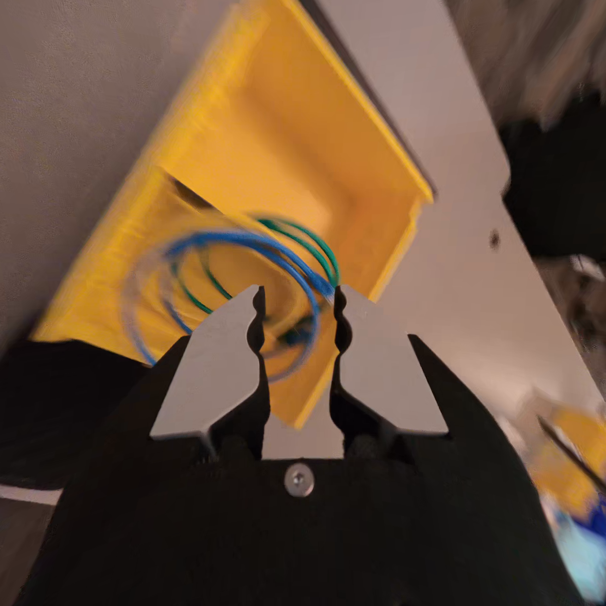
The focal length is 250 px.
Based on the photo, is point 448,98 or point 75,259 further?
point 448,98

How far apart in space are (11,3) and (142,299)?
0.769 feet

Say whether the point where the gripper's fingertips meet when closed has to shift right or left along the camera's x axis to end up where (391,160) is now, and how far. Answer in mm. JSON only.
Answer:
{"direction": "right", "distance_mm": 88}

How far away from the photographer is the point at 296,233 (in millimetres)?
206

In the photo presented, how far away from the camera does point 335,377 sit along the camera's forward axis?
0.077 m

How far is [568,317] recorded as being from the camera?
7.419ft

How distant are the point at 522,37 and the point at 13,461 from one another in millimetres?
2409

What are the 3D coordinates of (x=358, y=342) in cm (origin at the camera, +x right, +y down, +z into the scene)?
(2.0, 1.4, 9.0)

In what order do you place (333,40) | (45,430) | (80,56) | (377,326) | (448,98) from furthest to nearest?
(448,98) > (333,40) > (45,430) > (80,56) > (377,326)

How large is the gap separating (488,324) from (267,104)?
630mm

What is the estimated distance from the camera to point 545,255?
0.764m

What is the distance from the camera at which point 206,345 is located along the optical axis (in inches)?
3.51

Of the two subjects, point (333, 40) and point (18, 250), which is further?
point (333, 40)

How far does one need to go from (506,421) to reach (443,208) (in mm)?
672

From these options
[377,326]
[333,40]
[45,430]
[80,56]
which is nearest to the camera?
[377,326]

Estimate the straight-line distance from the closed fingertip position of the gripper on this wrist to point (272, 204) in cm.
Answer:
19.0

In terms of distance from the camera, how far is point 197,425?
6.4 cm

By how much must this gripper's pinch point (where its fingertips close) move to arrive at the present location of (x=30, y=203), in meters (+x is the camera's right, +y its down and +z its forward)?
(-0.230, -0.078, 0.070)

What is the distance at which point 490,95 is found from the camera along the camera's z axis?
53.32 inches

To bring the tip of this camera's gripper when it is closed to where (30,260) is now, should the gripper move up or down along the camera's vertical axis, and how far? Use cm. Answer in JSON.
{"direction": "up", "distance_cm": 3.0}

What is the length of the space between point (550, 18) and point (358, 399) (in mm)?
2506

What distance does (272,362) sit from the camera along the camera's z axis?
32.6 centimetres

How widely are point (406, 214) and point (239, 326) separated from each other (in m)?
0.249

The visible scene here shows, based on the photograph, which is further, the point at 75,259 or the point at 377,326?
the point at 75,259

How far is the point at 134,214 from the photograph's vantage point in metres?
0.173

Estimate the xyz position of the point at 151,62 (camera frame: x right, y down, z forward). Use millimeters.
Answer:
(-136, -215, 227)

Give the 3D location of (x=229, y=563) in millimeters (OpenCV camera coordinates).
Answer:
(-12, 41, 40)
